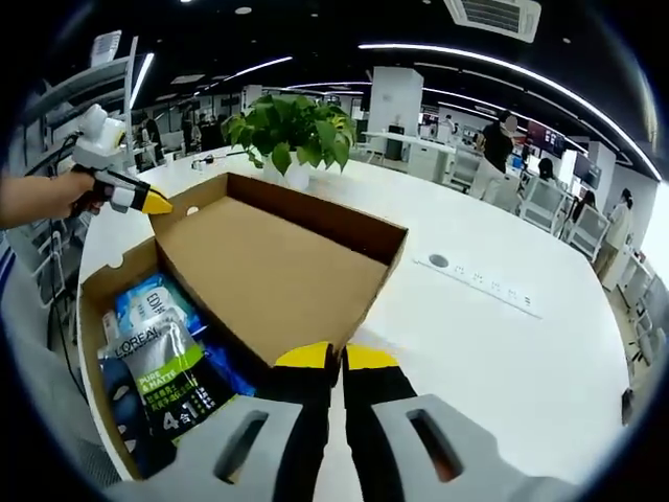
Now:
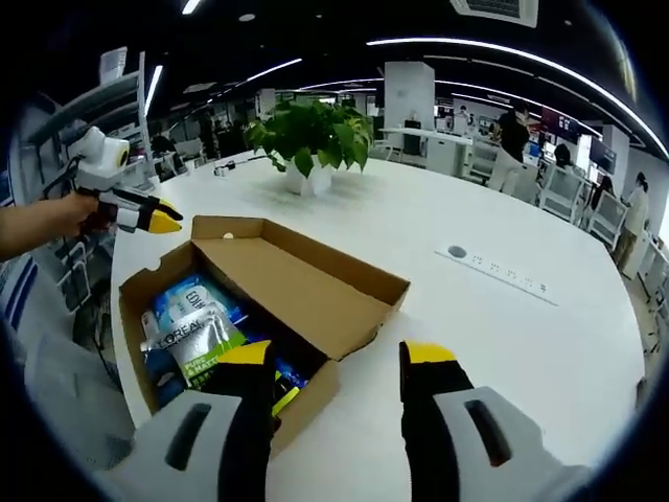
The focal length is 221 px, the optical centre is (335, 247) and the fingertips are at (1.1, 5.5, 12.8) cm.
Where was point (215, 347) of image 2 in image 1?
[171, 360]
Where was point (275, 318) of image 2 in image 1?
[233, 333]
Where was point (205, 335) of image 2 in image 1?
[161, 345]
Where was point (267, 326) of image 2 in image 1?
[225, 341]
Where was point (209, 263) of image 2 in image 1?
[169, 262]
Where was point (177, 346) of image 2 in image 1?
[133, 356]
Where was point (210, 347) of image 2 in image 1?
[166, 360]
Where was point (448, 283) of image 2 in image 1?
[428, 294]
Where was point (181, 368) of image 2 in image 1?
[135, 382]
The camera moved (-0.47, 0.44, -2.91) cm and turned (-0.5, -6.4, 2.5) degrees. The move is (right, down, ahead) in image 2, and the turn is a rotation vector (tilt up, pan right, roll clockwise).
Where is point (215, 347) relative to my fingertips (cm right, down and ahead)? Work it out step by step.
Same point in image 1: (171, 360)
Lens distortion: too large to triangulate
Depth ≈ 17.8 cm
Right of the camera ≈ -11.8 cm
Down from the camera ≈ 9.8 cm
From the fingertips = (right, down, depth) − fingertips = (-11.8, 9.8, 17.8) − (1.1, 5.5, 12.8) = (-12.9, 4.3, 5.0) cm
Between the fingers? no
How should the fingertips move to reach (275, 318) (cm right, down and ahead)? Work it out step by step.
Same point in image 1: (233, 333)
Lens distortion: too large to triangulate
Depth ≈ 18.5 cm
Right of the camera ≈ -5.4 cm
Down from the camera ≈ 6.4 cm
From the fingertips = (right, down, depth) − fingertips = (-5.4, 6.4, 18.5) − (1.1, 5.5, 12.8) = (-6.5, 0.9, 5.7) cm
Between the fingers? no
